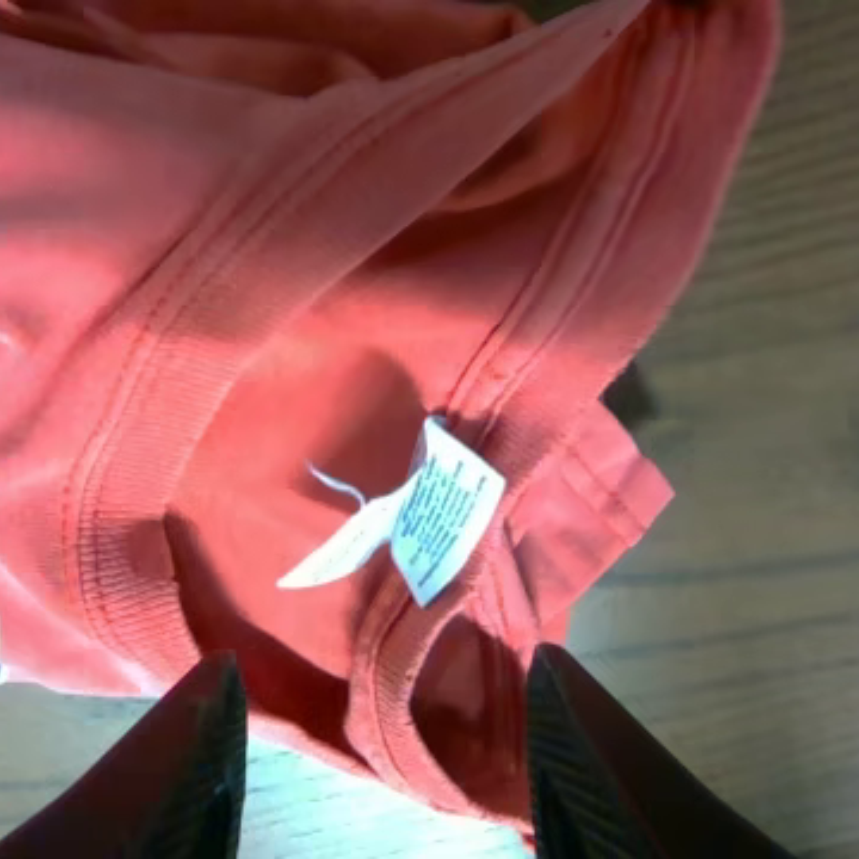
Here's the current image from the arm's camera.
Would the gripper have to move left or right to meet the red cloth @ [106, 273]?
left
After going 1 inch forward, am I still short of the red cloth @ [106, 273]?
Yes
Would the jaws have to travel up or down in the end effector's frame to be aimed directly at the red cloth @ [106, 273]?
Up
